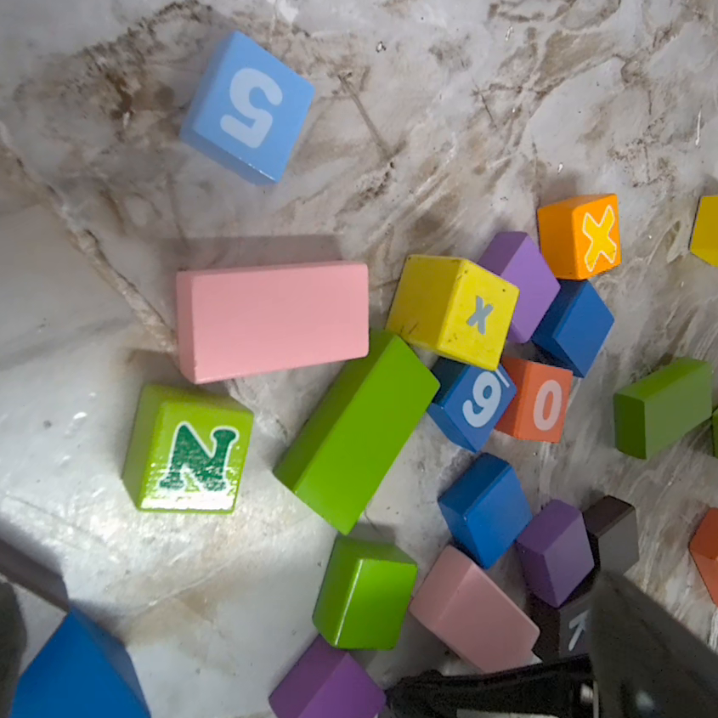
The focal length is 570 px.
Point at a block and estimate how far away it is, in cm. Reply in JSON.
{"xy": [343, 450], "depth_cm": 19.0}
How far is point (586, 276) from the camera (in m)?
0.24
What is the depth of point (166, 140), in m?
0.17
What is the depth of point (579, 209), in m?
0.23
